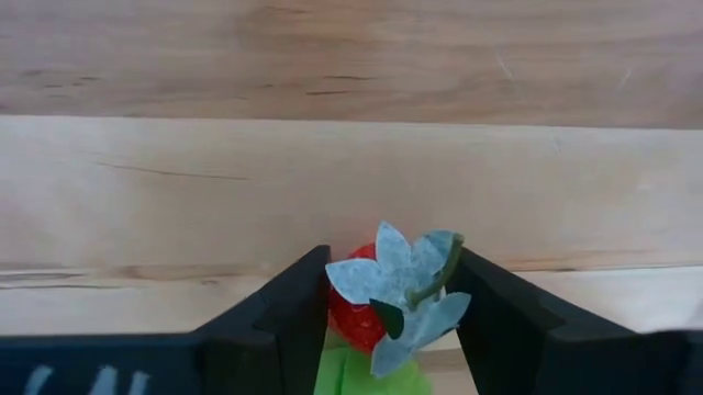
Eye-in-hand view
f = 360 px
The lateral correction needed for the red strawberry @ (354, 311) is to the left.
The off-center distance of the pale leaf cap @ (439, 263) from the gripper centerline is 1.0 cm right.
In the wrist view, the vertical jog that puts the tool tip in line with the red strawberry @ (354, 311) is 0.2 cm down.
